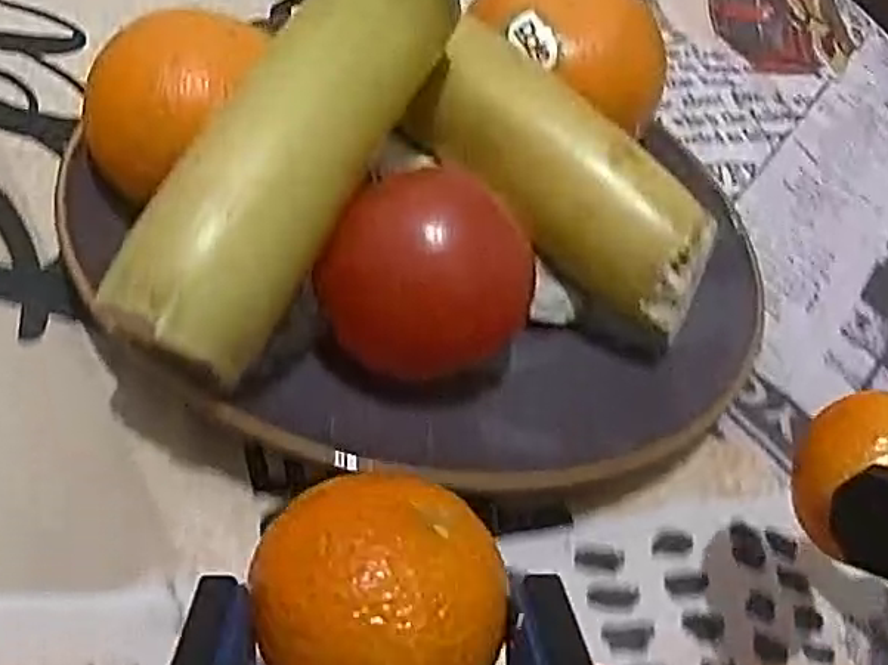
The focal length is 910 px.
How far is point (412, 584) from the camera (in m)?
0.11
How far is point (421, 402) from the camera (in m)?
0.21
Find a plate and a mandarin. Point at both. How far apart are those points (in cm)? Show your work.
Plate: at (503, 411), depth ~ 21.2 cm
Mandarin: at (380, 599), depth ~ 11.1 cm
Difference in the image plane ~ 3.4 cm
Depth difference = 21.2 - 11.1 = 10.1 cm
Straight-line distance = sqrt(difference in the image plane**2 + depth difference**2) = sqrt(3.4**2 + 10.1**2) = 10.7 cm
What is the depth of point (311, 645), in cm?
11.1
